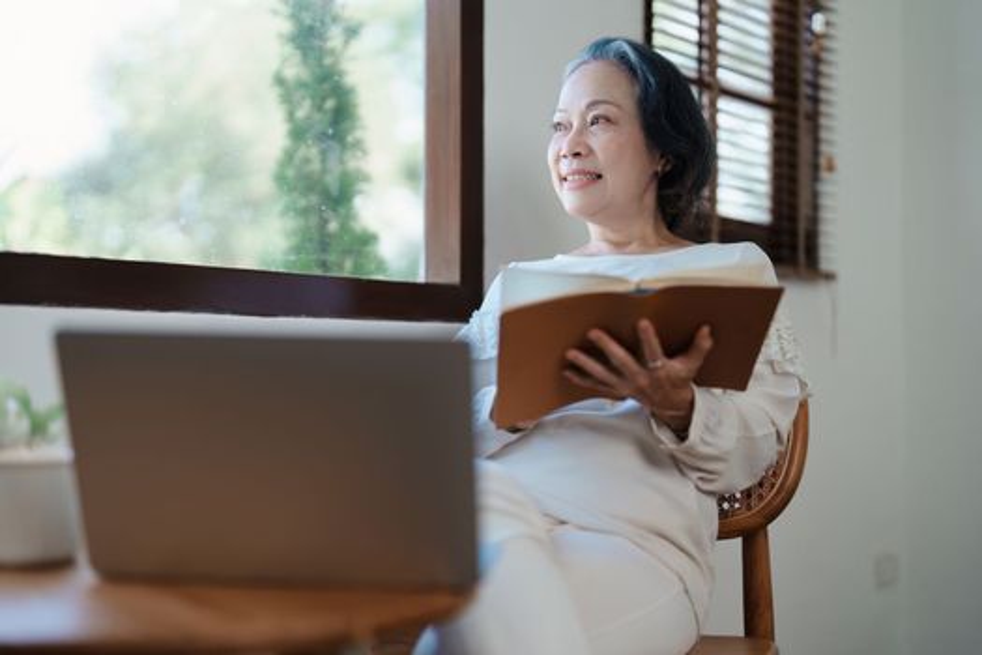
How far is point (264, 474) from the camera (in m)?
0.810
